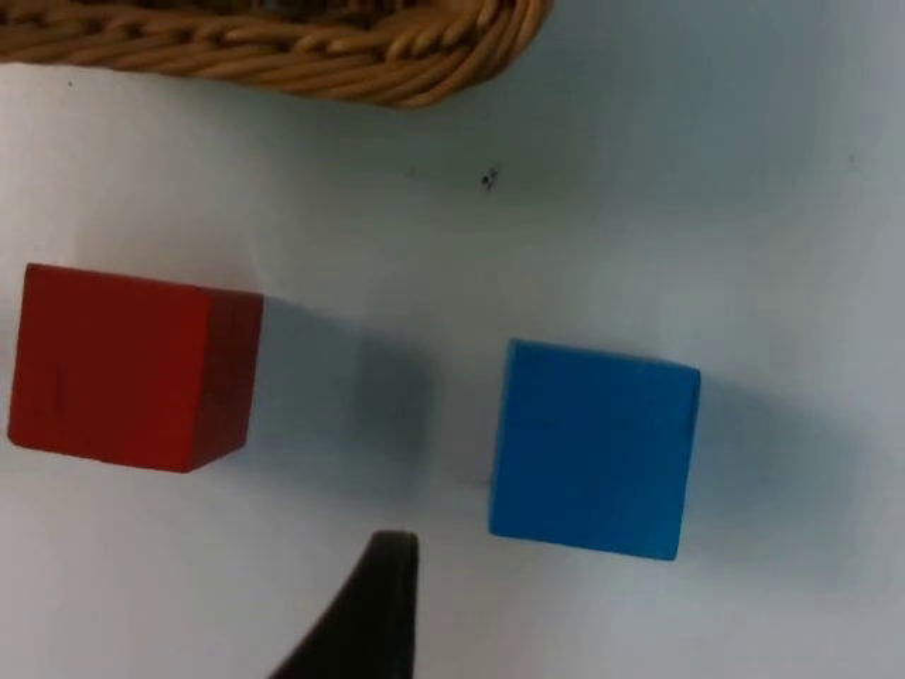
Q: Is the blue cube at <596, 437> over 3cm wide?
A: yes
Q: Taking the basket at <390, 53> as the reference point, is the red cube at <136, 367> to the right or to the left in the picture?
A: left
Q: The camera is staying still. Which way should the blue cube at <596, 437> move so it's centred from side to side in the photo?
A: left
